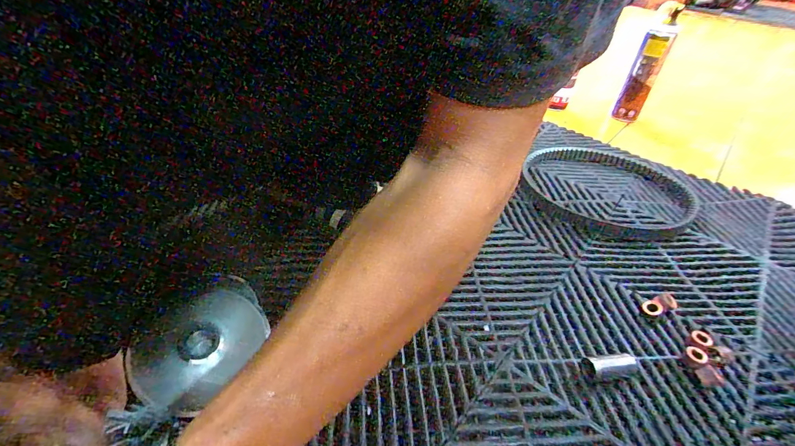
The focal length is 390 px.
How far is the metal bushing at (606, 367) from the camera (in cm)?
38.6
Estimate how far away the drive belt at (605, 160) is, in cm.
67.8
